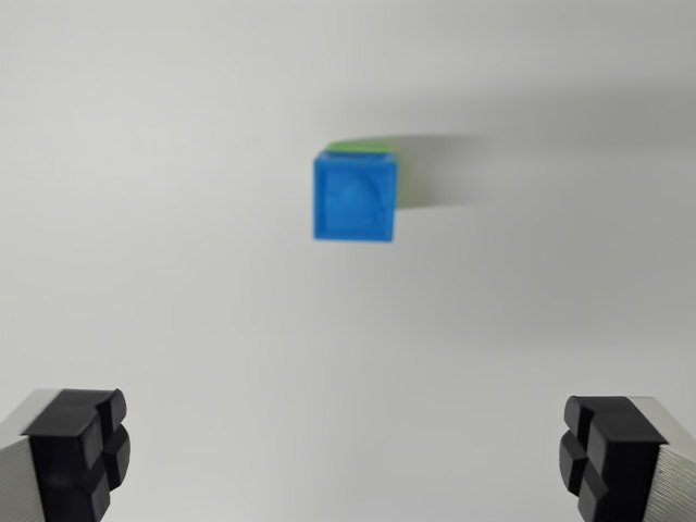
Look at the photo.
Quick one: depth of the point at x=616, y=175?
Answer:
0.451 m
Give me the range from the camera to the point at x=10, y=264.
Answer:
0.480 m
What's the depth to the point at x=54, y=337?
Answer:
0.500 m
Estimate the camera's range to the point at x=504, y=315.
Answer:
0.487 m
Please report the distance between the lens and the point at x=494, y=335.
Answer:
0.492 m
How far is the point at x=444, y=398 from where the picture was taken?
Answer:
0.511 m
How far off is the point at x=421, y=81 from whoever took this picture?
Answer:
0.432 m
